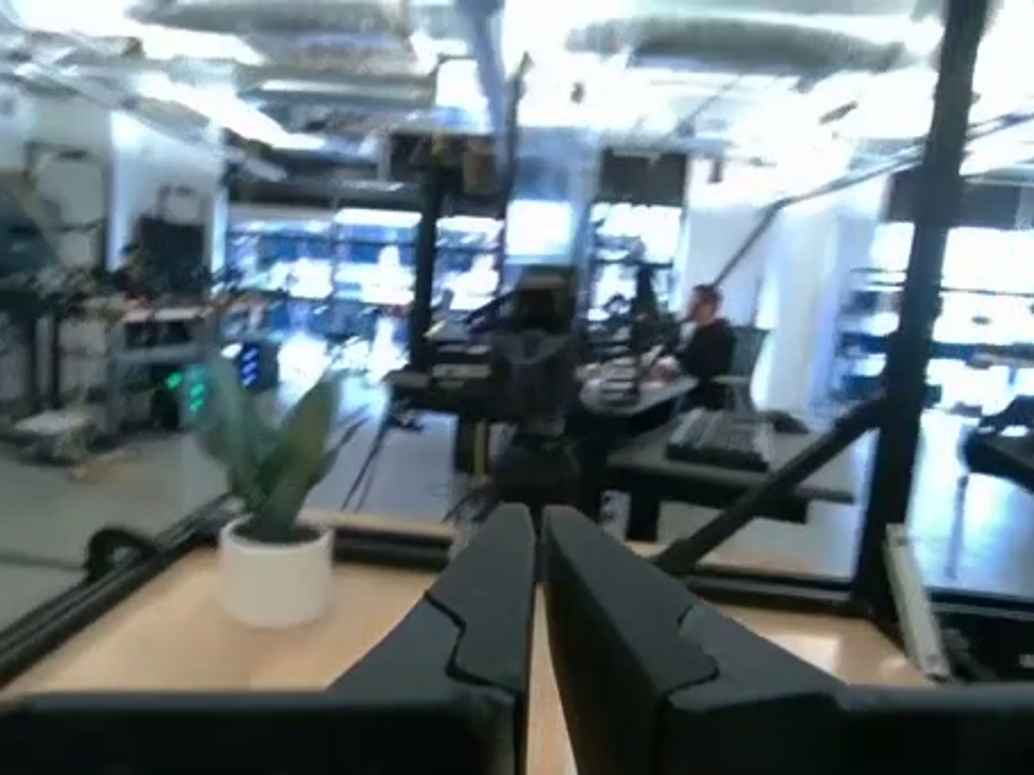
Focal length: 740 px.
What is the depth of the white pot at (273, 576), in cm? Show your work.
Real size ≈ 9.2 cm
Edges: (222, 571), (331, 576)
Size in the image = √((331 − 222)² + (576 − 571)²) = 109 px
Depth = focal length × real size ÷ size in the image = 740 × 9.2 ÷ 109 = 62.5 cm
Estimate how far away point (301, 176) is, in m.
4.543
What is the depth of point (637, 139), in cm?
404.2
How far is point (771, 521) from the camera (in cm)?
104.6
